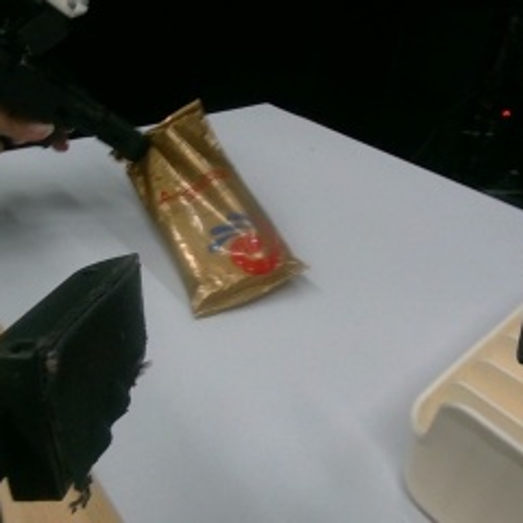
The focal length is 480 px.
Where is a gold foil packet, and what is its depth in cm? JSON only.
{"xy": [236, 258], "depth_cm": 36.5}
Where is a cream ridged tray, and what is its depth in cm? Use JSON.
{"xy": [502, 467], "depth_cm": 17.8}
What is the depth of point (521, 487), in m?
0.174
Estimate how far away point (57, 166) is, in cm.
52.7
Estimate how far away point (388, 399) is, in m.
0.295
